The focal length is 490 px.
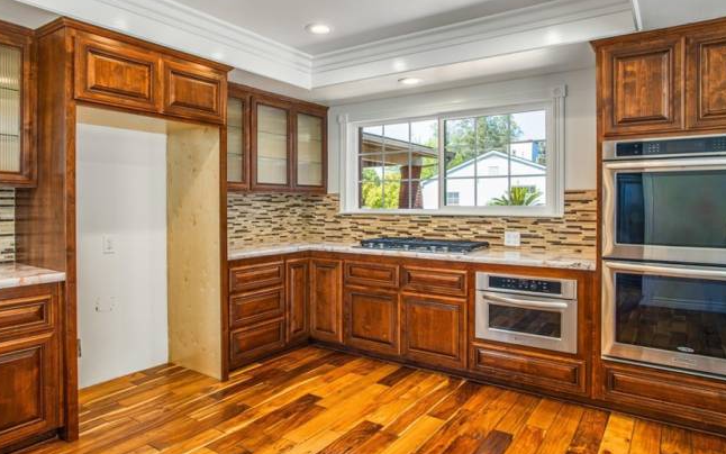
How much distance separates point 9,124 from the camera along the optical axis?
2586 mm

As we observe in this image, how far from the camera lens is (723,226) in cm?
270

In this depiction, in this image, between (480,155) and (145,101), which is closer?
(145,101)

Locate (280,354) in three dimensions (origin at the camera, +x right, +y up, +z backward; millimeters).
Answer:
(-699, -1071, -4085)

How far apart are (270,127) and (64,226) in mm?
2090

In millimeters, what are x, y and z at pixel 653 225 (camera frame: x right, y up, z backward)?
(1672, 12, -2873)

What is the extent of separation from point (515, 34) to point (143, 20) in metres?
2.34

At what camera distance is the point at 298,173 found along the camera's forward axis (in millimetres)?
4582

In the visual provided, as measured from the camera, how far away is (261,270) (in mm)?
3859

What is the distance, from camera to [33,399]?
8.12ft

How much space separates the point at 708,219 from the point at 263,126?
3.24 m

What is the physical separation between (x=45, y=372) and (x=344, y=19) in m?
2.75

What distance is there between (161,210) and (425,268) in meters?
2.09

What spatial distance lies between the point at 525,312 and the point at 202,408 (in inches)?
85.7

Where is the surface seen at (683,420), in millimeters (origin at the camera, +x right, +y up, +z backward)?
(1817, -1098, -2857)

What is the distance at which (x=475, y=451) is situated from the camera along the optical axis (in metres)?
2.59

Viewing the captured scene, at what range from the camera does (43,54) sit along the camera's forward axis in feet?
8.64

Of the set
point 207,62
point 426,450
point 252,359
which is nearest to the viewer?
point 426,450

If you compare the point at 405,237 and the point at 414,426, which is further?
the point at 405,237

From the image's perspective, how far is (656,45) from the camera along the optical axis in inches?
111

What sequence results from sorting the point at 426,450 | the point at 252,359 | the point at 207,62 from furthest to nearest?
the point at 252,359, the point at 207,62, the point at 426,450

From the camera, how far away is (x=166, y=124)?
3366 millimetres

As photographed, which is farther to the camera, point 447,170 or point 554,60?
point 447,170
